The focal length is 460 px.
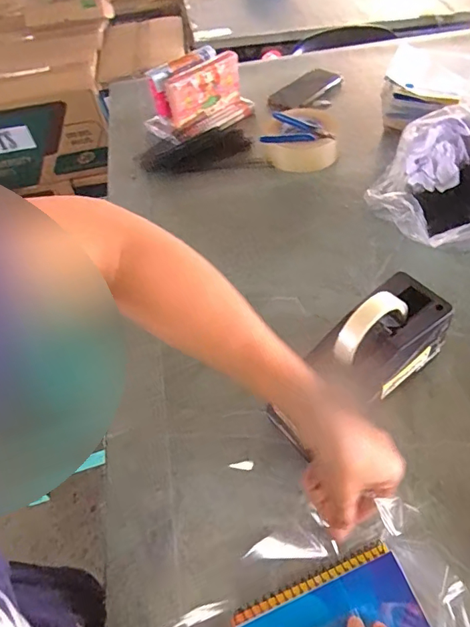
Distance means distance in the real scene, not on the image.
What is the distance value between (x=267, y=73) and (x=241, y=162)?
15.29 inches

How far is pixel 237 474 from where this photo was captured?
0.474 meters

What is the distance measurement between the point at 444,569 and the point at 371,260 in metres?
0.375

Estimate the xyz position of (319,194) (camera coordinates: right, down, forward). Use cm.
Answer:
(14.1, -19.8, 74.6)

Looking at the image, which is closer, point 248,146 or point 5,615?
point 5,615

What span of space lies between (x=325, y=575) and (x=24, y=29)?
2.427 m

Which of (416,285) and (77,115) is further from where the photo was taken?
(77,115)

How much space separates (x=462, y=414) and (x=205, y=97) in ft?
2.399

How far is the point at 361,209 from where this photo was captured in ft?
2.318

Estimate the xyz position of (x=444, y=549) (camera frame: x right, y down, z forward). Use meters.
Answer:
(0.185, 0.206, 0.407)

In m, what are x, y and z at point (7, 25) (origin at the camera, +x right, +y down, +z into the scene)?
(-1.066, -1.366, 2.220)

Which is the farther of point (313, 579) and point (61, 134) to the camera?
point (61, 134)

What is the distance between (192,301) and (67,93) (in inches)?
56.61

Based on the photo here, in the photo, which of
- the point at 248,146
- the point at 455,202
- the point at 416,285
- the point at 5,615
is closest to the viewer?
the point at 5,615

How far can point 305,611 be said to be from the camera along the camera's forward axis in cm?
35.5

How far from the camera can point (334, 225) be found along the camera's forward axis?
2.261 ft

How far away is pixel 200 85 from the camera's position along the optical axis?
865 mm

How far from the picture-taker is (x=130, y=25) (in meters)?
1.876

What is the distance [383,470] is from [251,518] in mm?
158

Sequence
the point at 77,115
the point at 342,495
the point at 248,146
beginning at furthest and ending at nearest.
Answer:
the point at 77,115 > the point at 248,146 > the point at 342,495

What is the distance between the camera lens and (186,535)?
456 millimetres

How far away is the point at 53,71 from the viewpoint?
1.534 metres

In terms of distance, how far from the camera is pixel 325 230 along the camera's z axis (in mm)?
685
